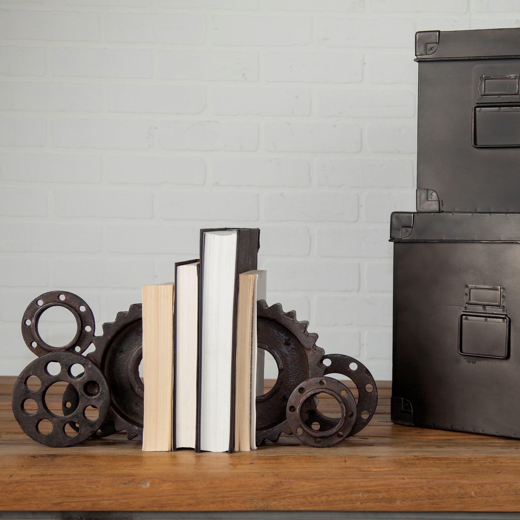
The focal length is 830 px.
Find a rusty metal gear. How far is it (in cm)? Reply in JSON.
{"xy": [288, 364], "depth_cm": 92.7}
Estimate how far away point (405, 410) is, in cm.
100.0
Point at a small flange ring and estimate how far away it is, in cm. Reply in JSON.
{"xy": [76, 412], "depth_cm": 89.5}
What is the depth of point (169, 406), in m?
0.894
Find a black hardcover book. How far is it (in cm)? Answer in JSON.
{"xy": [205, 373], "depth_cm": 87.9}
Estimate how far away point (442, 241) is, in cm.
97.9
